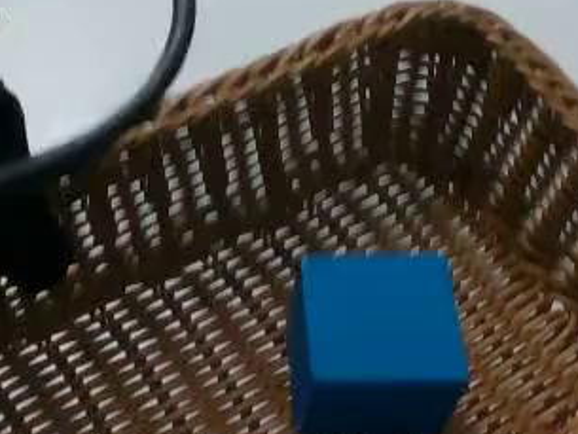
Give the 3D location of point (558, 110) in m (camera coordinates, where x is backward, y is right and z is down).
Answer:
(-0.492, 0.111, -0.044)

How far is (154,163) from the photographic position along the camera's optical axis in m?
0.477

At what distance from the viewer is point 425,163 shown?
0.569 metres

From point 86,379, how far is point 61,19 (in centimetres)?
30.5

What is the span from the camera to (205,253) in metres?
0.530

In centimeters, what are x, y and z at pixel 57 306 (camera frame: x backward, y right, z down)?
(-49.0, -9.9, 3.8)

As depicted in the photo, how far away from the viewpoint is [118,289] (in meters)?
0.508

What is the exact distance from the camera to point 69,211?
461mm

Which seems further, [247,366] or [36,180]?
[247,366]

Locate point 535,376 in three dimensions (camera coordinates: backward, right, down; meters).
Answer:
(-0.494, 0.103, 0.067)

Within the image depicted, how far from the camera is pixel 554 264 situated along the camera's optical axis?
52.1cm

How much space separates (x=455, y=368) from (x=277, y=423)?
10.3 cm

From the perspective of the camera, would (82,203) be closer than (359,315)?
No

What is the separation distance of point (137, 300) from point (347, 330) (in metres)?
0.138

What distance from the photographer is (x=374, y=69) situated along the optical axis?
0.530 metres

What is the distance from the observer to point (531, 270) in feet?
1.738

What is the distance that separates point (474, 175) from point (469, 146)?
14 millimetres

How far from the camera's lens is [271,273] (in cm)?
52.8

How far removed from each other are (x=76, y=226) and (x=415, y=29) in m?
0.177

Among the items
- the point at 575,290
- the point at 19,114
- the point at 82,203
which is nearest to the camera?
the point at 19,114

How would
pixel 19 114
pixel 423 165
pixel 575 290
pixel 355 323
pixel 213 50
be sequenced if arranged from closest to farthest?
pixel 19 114 → pixel 355 323 → pixel 575 290 → pixel 423 165 → pixel 213 50

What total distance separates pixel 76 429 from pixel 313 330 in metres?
0.123

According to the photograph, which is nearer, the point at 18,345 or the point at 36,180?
the point at 36,180
